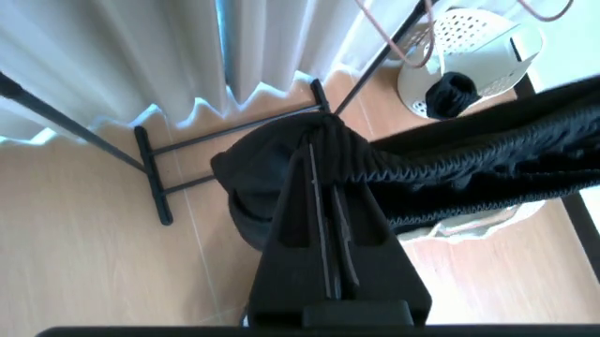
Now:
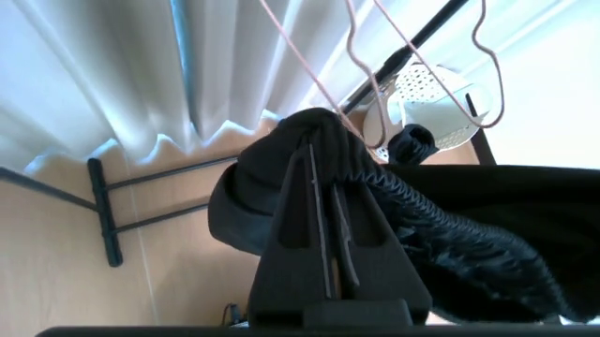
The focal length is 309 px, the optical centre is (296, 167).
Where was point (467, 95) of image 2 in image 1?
[511, 39]
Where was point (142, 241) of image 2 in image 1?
[189, 201]
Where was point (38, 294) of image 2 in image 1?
[104, 249]
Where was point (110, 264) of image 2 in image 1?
[162, 223]
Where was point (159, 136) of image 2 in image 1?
[197, 100]
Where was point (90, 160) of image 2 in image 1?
[136, 128]
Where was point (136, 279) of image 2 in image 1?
[186, 236]
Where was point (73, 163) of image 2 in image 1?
[120, 129]
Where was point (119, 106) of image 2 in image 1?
[161, 67]
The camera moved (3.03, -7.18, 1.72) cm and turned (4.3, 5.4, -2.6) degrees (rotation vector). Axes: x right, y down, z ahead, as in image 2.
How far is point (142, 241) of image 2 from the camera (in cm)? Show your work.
Same point in image 1: (189, 201)
Lens distortion: small
With the camera's turn undone = (189, 201) rotated by (-4.3, -5.4, 2.6) degrees = (152, 221)
Disparity in y = 221 - 241 = -20 px
Pixels from centre = 221 - 167 = 54 px
Depth = (focal length * move down - pixels from centre * move ahead) / disparity = (309 * (-7.18) - 54 * 1.72) / (-20) = (-2218.62 - 92.88) / (-20) = -2311.5 / (-20) = 115.6 cm
